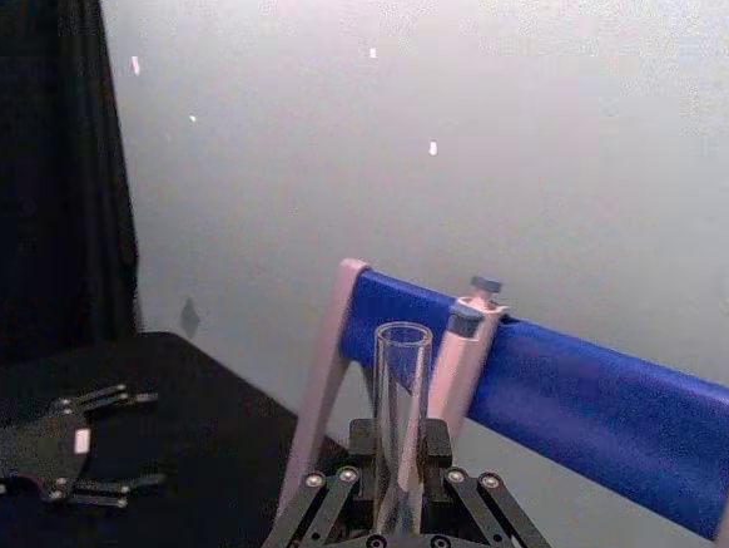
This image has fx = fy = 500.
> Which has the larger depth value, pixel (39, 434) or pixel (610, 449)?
pixel (39, 434)
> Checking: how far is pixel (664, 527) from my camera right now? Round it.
0.36 metres
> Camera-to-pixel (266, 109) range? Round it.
0.60 metres
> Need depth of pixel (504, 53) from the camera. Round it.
0.38 metres
